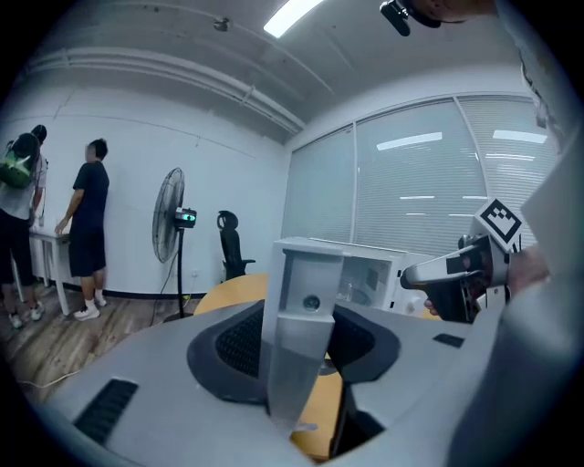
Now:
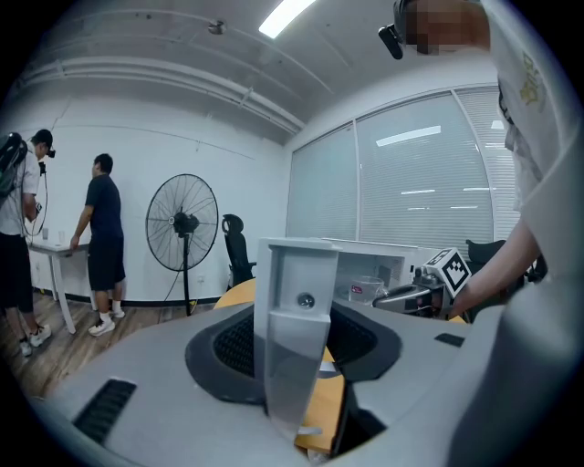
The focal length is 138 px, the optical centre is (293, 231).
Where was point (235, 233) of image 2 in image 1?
[230, 229]
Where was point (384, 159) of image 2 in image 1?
[382, 162]
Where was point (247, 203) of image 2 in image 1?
[244, 201]
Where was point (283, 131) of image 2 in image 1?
[283, 131]
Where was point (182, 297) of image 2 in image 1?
[176, 291]
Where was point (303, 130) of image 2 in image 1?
[303, 131]
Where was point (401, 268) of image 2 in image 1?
[388, 272]
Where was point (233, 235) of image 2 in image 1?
[227, 232]
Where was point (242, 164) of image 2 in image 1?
[241, 161]
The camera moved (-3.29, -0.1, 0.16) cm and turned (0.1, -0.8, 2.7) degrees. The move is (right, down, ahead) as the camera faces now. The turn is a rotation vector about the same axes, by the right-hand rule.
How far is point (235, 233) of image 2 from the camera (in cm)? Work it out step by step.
In image 1: (230, 229)
Lens distortion: small
Without the rotation = (230, 229) rotated by (-0.1, 0.8, -2.7) degrees = (232, 232)
Disparity in x = 232 − 235 = -3 px, too small to triangulate
Depth ≈ 109.1 cm
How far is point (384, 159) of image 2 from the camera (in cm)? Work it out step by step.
In image 1: (382, 162)
Lens distortion: too large to triangulate
Depth ≈ 100.3 cm
